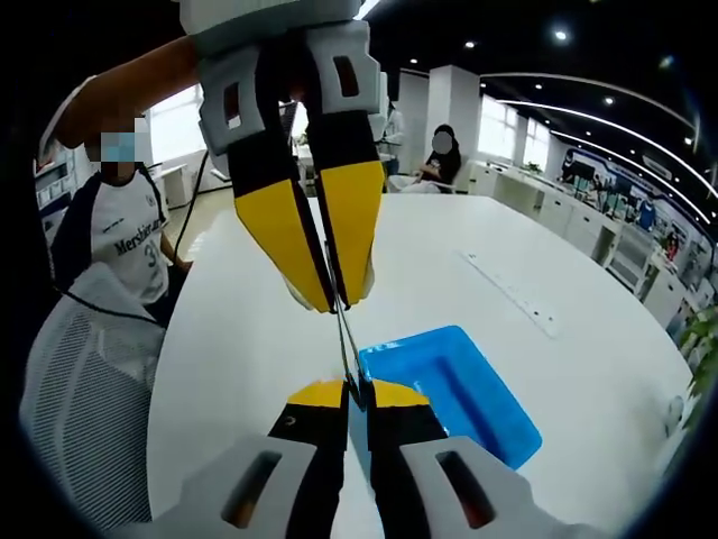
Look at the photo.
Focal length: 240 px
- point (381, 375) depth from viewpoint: 24.1 cm
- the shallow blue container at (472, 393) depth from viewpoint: 21.4 cm
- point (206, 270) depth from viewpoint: 40.2 cm
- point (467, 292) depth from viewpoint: 38.4 cm
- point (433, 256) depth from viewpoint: 47.9 cm
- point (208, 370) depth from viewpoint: 22.9 cm
